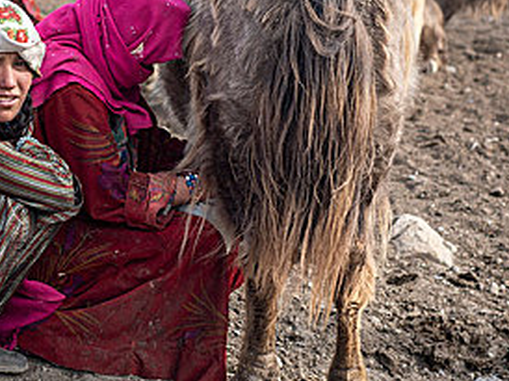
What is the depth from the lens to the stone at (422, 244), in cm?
358.2
